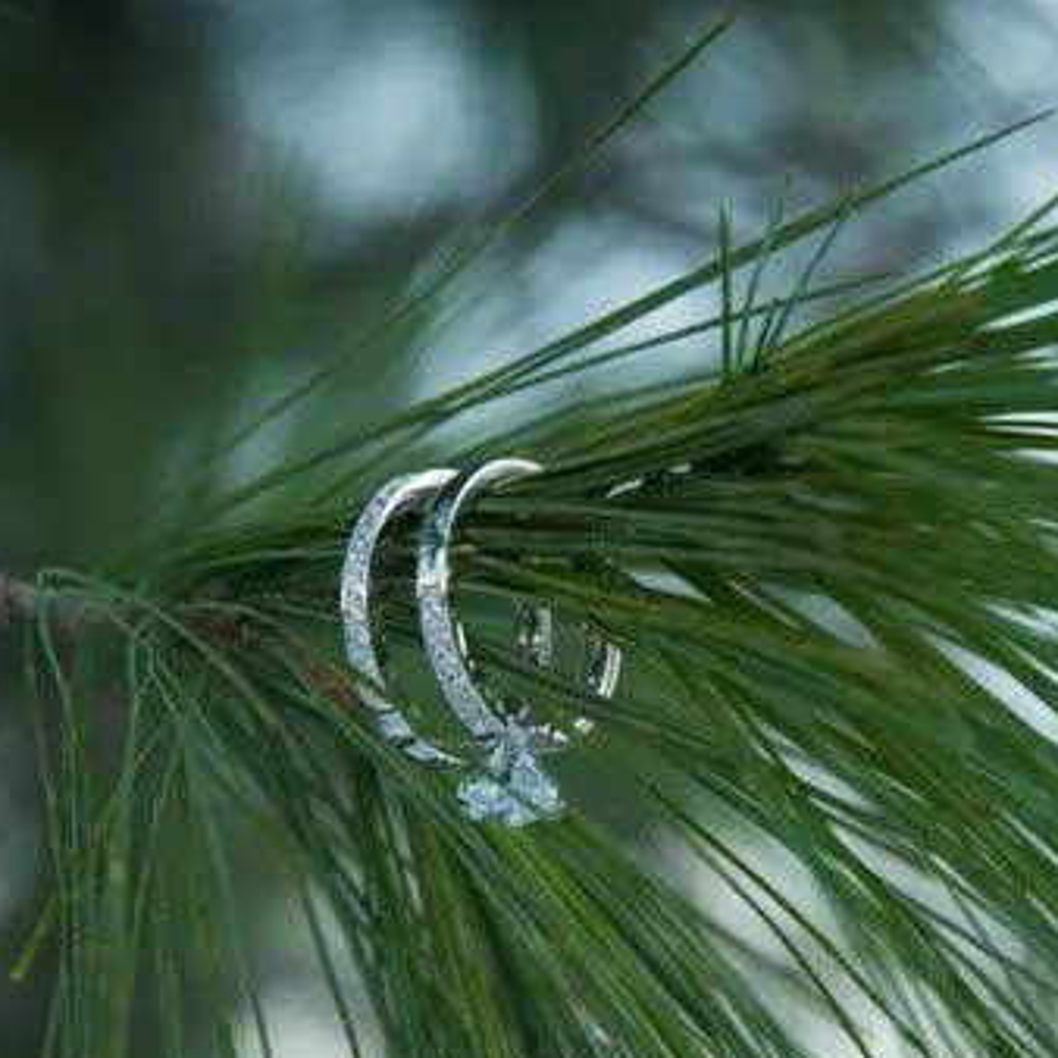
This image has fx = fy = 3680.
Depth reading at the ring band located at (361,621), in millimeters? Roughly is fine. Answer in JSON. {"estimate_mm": 234}
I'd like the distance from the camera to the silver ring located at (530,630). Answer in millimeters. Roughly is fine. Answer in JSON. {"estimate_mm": 247}
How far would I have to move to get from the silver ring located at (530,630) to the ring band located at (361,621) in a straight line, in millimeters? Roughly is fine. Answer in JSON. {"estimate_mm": 17}
